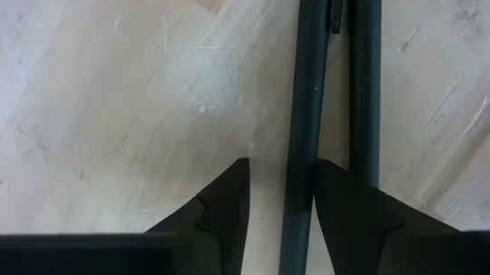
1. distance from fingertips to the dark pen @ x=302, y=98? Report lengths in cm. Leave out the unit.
2.9
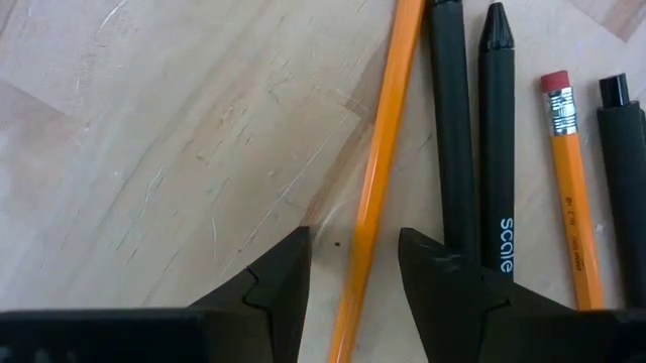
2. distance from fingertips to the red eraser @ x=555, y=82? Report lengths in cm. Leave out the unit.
7.9
